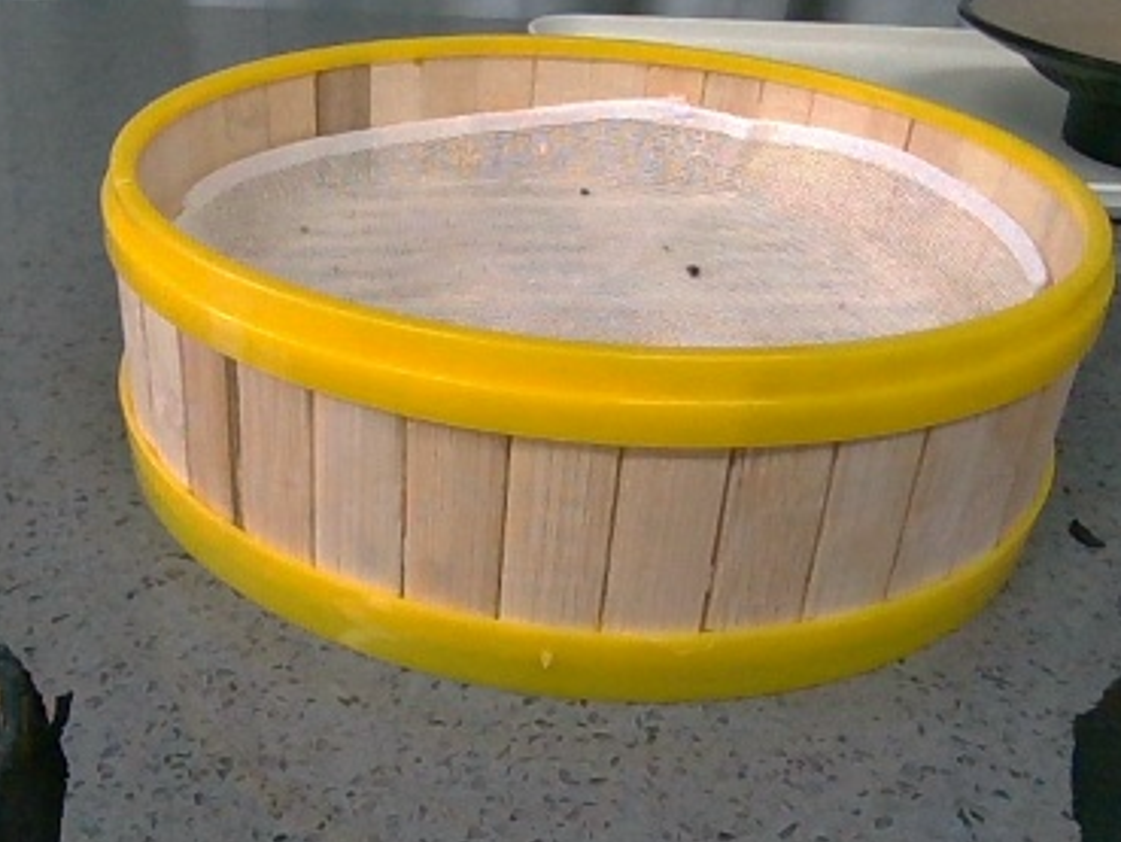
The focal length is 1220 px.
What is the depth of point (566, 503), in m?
0.19
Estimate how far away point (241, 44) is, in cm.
65.0
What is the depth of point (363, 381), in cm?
19.1
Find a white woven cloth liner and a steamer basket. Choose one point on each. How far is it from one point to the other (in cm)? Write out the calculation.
White woven cloth liner: at (642, 220), depth: about 34.2 cm
Steamer basket: at (542, 515), depth: about 19.5 cm
Offset across the image: about 9.0 cm
Depth offset = 34.2 - 19.5 = 14.7 cm
Straight-line distance = sqrt(offset across the image^2 + depth offset^2) = sqrt(9.0^2 + 14.7^2) = 17.2 cm
